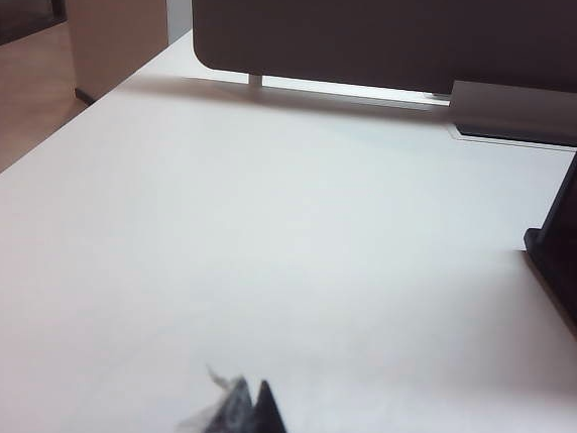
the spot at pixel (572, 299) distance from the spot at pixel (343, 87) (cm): 56
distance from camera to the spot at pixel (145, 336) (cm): 30
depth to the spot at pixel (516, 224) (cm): 46
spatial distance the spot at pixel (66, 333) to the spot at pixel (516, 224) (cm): 41
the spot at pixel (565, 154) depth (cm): 63
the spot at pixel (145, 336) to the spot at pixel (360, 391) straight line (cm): 14
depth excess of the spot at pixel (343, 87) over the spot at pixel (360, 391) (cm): 53
